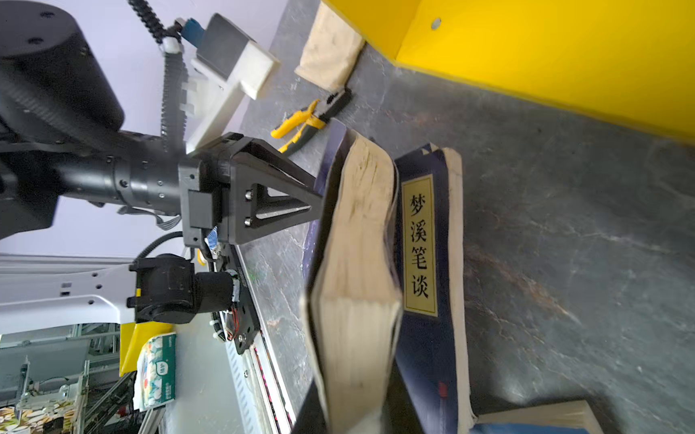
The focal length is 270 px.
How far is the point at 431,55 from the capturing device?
24.1 centimetres

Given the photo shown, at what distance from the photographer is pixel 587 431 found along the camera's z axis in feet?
0.448

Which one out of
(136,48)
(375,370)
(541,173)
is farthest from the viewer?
(136,48)

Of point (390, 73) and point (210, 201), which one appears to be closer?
point (210, 201)

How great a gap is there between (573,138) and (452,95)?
0.323 ft

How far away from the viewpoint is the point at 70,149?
7.08 inches

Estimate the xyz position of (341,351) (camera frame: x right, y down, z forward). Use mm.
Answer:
(-1, 32, 68)

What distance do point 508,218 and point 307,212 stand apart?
15.4 cm

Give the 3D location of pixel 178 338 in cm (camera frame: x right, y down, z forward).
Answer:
(-42.6, 28.8, 69.7)

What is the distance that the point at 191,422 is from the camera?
0.571m

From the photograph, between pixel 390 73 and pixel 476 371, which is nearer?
pixel 476 371

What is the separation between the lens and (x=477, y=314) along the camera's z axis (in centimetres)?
19.9

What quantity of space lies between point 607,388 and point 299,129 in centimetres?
40.1

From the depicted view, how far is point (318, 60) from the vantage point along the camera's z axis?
0.384 meters

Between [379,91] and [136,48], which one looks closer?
[379,91]

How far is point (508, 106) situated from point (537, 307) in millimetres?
135

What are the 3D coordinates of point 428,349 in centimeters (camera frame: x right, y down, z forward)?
(5.4, 8.3, 18.0)

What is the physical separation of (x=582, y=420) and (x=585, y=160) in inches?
5.42

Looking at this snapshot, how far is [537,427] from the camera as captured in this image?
0.153m

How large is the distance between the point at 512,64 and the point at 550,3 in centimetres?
3.9

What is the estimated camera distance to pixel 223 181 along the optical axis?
0.662 ft

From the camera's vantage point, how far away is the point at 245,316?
444mm

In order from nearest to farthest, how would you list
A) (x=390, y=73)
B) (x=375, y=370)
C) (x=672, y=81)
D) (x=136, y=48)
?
(x=375, y=370), (x=672, y=81), (x=390, y=73), (x=136, y=48)
